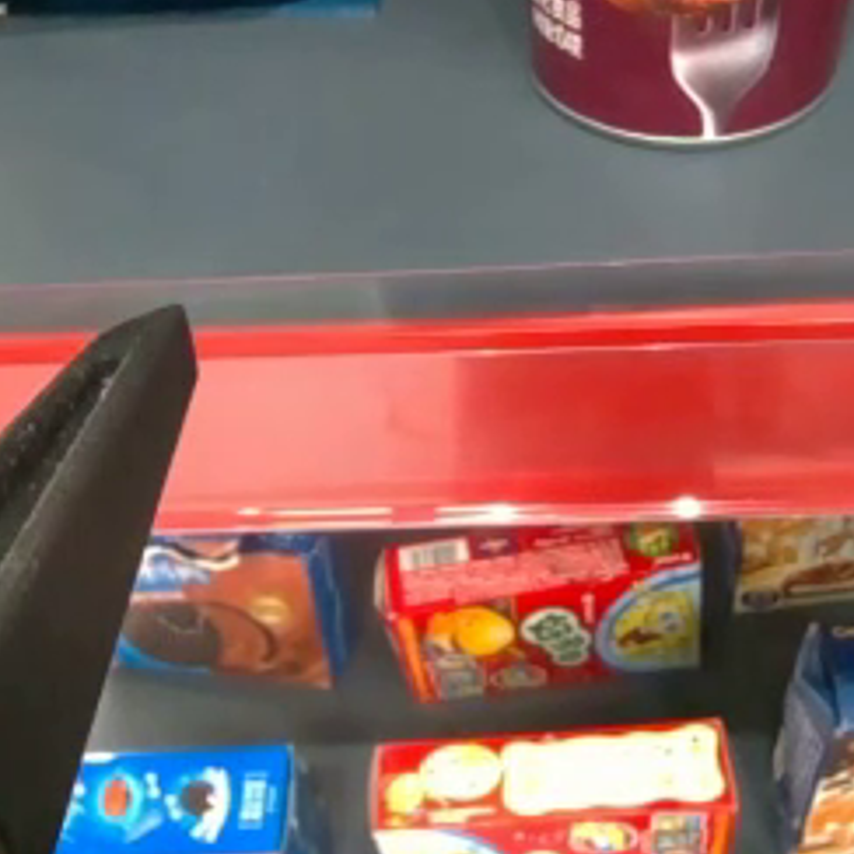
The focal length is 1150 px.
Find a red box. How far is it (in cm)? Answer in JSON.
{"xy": [589, 810], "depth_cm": 44.9}
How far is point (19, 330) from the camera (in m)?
0.20
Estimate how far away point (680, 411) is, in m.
0.20
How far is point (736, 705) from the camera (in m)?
0.54
